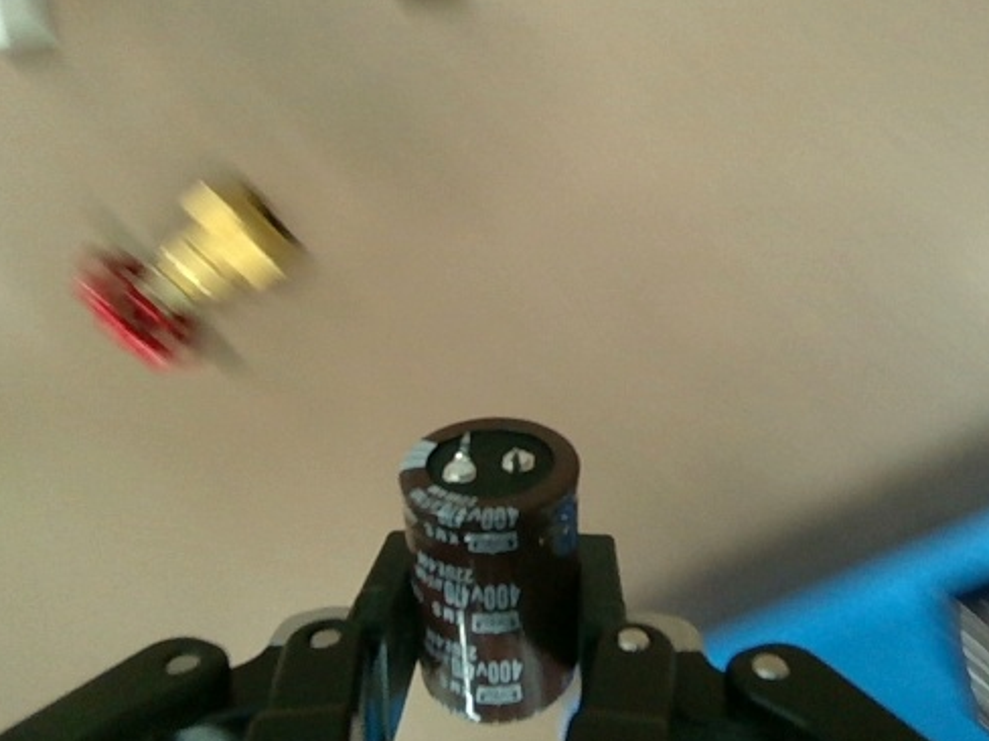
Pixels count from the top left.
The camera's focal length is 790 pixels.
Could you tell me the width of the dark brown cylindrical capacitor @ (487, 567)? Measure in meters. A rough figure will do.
0.03 meters.
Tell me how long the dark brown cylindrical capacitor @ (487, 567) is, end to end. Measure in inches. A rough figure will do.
2 inches.
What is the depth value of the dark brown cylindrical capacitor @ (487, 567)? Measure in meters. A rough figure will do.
0.13 meters.
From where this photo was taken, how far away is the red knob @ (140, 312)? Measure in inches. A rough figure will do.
12 inches.
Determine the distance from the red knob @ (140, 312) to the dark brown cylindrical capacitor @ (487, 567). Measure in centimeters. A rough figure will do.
24 centimeters.
